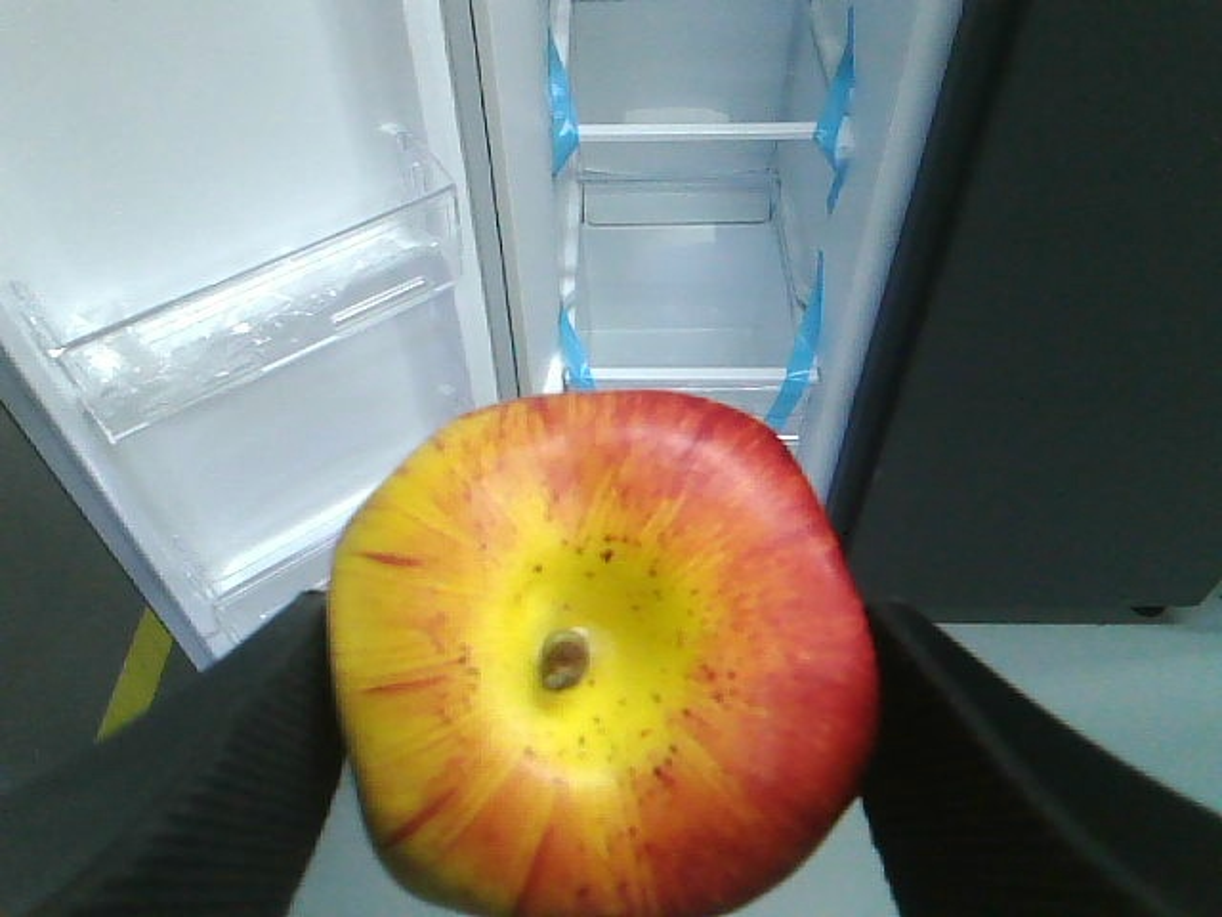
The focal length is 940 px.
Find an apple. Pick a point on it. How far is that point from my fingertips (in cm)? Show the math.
Where the fingertips would meet: at (608, 666), depth ≈ 12.0 cm
Apple: at (602, 660), depth ≈ 10.5 cm
Forward = object depth - fingertip depth = 10.5 - 12.0 = -1.5 cm
Right of the fingertips ≈ -0.1 cm
Down from the fingertips ≈ -0.5 cm
Total distance = sqrt(forward^2 + right^2 + down^2) = sqrt((-1.5)^2 + (-0.1)^2 + (-0.5)^2) = 1.6 cm
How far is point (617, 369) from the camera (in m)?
1.083
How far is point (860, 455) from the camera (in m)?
1.061
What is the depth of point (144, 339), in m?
0.572
